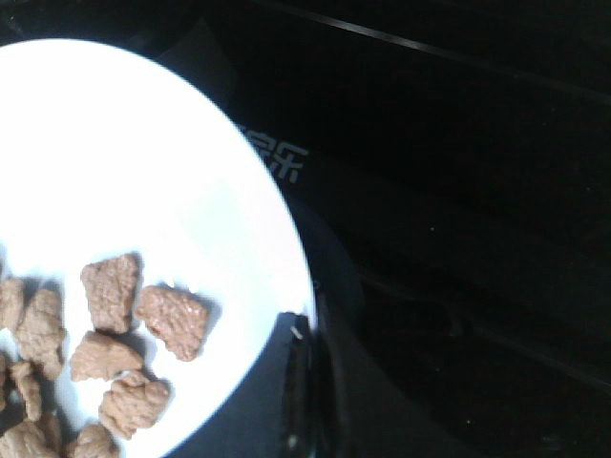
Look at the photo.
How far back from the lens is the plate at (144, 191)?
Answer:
about 14.6 cm
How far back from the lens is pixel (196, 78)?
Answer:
about 21.3 cm
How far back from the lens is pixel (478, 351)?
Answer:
about 16.5 cm
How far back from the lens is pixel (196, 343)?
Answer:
about 13.9 cm
